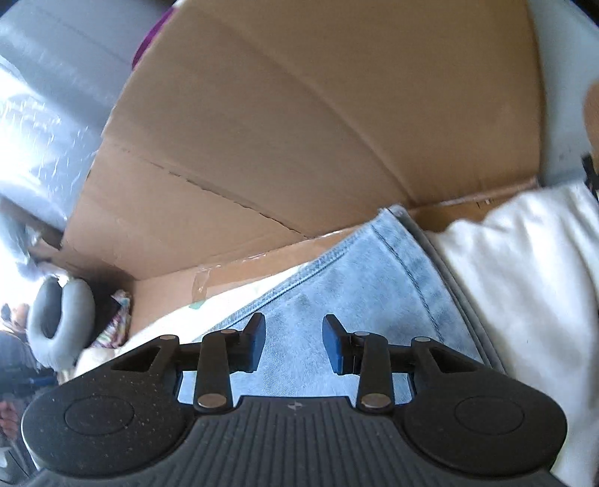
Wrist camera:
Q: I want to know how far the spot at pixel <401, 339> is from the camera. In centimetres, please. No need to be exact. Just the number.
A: 16
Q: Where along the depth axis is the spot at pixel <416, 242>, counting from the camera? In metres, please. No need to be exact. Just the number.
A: 0.17
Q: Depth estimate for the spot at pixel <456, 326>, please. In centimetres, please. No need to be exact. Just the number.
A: 14
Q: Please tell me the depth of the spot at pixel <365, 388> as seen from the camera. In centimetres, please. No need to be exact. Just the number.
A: 6
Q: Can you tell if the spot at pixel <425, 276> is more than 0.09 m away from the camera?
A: Yes
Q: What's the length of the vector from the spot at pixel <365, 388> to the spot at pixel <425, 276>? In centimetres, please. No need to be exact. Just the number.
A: 12
